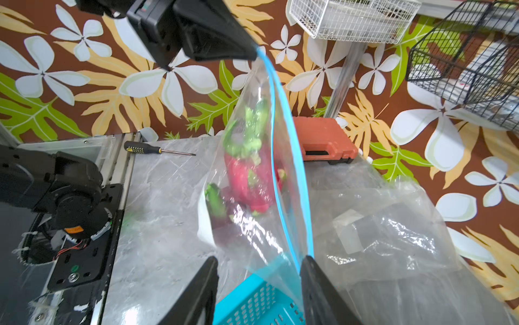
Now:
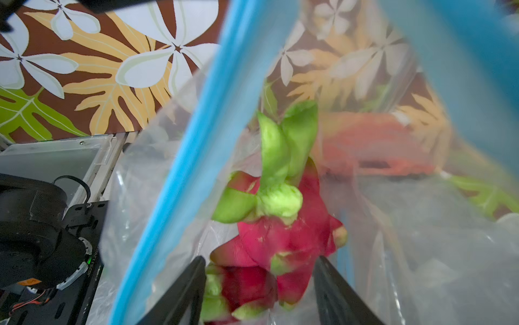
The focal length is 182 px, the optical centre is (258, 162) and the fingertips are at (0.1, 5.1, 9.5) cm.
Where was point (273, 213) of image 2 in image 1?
[248, 153]
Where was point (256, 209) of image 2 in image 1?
[241, 153]
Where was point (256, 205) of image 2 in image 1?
[241, 151]
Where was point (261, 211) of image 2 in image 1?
[243, 154]
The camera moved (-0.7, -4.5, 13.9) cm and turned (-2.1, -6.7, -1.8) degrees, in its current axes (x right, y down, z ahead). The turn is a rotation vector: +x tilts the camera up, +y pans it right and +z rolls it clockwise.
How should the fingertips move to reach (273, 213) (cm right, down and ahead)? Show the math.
In image 1: (248, 153)
Lens distortion: small, but non-square pixels can throw off triangulation
Estimated depth ≈ 11.3 cm
Right of the camera ≈ 0.9 cm
Down from the camera ≈ 3.0 cm
From the fingertips = (right, down, depth) − fingertips = (0.9, 3.0, 11.3) − (0.1, 5.1, 9.5) = (0.8, -2.1, 1.8) cm
Between the fingers? no
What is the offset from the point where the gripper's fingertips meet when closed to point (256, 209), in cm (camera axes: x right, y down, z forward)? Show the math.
In image 1: (241, 153)
Lens distortion: small, but non-square pixels can throw off triangulation
Estimated depth ≈ 11.7 cm
Right of the camera ≈ -0.1 cm
Down from the camera ≈ 2.8 cm
From the fingertips = (right, down, depth) − fingertips = (-0.1, 2.8, 11.7) − (0.1, 5.1, 9.5) = (-0.2, -2.3, 2.2) cm
Between the fingers? no
